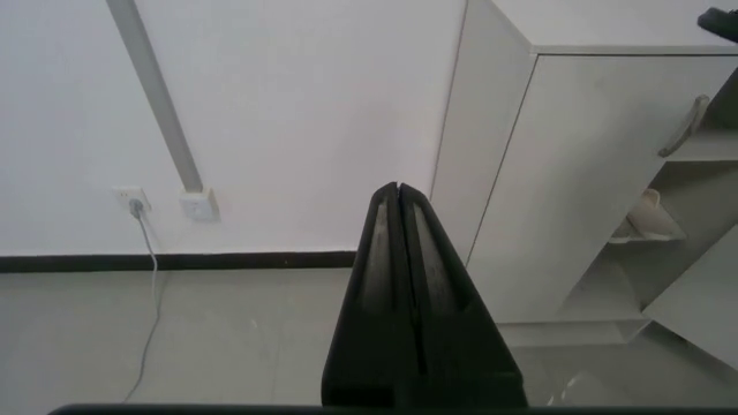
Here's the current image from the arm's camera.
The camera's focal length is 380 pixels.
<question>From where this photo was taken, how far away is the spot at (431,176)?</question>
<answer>Approximately 0.807 meters.</answer>
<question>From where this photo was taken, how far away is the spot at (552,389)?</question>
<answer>Approximately 0.826 meters.</answer>
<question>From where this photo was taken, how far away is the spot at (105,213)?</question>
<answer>Approximately 0.861 meters.</answer>
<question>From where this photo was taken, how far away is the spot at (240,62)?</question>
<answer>Approximately 0.625 meters.</answer>
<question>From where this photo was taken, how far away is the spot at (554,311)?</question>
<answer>Approximately 0.759 meters.</answer>
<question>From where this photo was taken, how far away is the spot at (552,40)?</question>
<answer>Approximately 0.369 meters.</answer>
